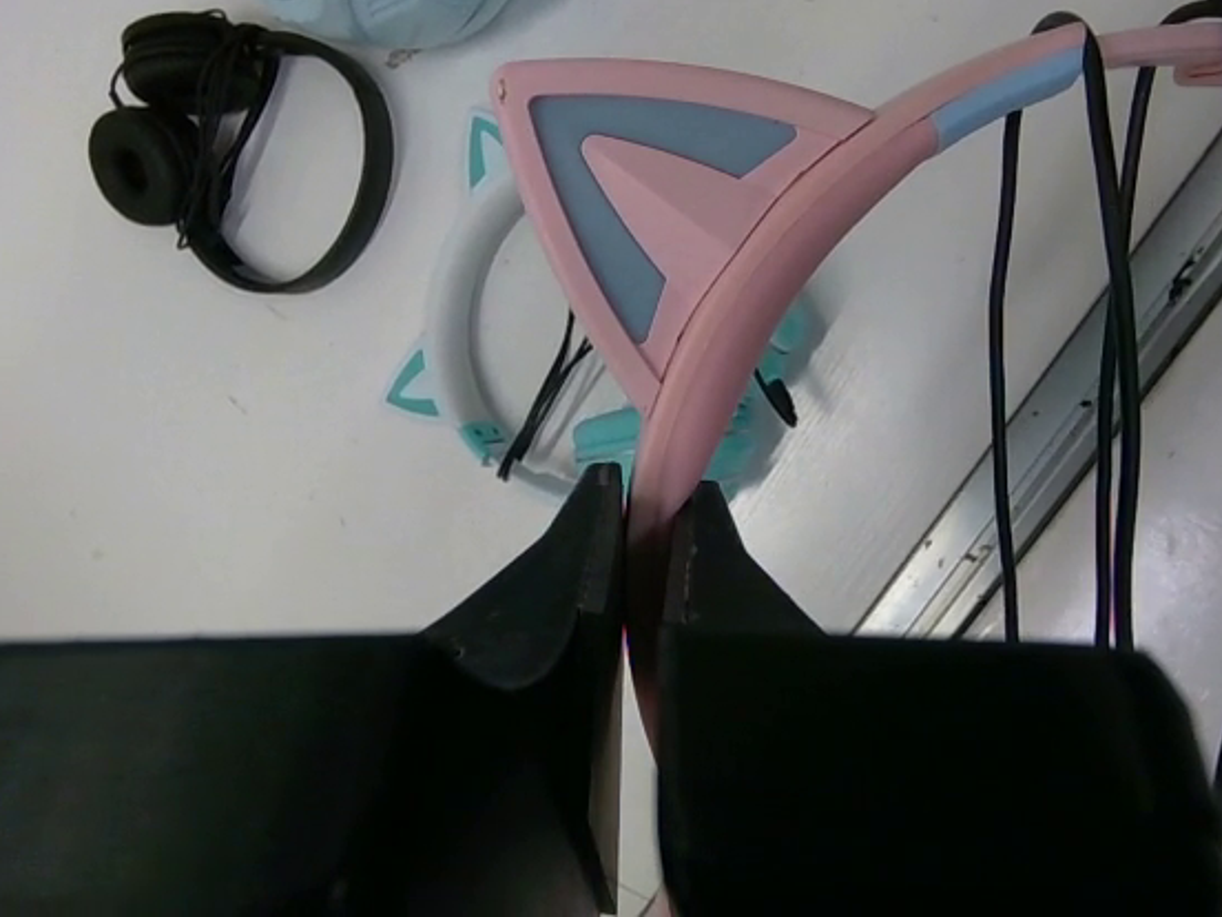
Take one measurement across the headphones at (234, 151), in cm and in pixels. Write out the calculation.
Physical size ≈ 16.3 cm
Opposite edges: (111, 111), (385, 200)
Apparent size = √((385 - 111)² + (200 - 111)²) = 288 px
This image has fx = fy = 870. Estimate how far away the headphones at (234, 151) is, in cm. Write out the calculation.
Depth = focal length × physical size / apparent size = 870 × 16.3 / 288 = 49.2 cm
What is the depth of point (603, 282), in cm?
12.4
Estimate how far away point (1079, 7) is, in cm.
39.8
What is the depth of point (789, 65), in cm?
43.6
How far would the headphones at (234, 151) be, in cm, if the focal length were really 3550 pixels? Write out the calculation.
Depth = focal length × physical size / apparent size = 3550 × 16.3 / 288 = 200.9 cm
